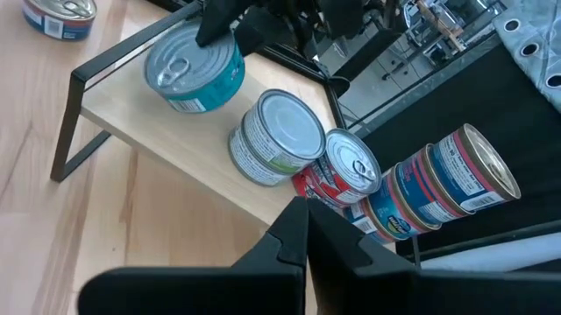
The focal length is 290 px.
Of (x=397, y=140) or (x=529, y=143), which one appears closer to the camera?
(x=529, y=143)

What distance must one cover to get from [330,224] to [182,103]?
8.01 inches

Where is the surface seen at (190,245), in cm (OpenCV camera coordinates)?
(-12.0, 11.4, 37.4)

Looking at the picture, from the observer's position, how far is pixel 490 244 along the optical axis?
1.184m

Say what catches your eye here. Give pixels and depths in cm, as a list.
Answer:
- red tin (345, 175): 29.2 cm
- white tin (273, 136): 25.7 cm

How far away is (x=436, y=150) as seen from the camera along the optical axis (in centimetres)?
29.2

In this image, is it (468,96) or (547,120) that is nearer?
(547,120)

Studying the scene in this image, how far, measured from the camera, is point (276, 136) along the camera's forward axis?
0.846 ft

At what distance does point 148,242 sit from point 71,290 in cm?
8.5

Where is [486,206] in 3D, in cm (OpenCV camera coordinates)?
(19.8, 4.6, 27.2)

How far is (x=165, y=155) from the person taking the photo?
0.250 meters

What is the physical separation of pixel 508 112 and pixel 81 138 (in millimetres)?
1445

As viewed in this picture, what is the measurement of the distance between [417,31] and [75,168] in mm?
4311

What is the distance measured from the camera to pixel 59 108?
1.170 feet

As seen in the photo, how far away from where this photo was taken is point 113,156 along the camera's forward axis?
37.0cm

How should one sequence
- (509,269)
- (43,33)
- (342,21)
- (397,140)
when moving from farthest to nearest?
1. (397,140)
2. (509,269)
3. (43,33)
4. (342,21)

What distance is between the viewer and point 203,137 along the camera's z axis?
285mm

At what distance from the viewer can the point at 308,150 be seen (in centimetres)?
27.6
